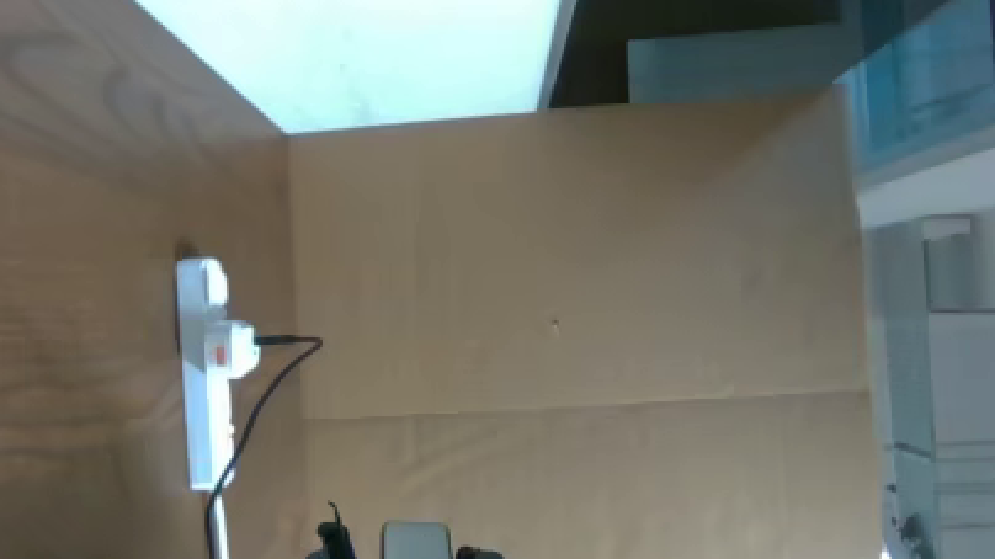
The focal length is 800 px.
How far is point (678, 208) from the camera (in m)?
1.092
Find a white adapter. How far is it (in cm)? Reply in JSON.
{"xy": [217, 348], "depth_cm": 69.9}
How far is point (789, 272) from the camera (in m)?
1.070
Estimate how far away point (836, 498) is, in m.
1.059
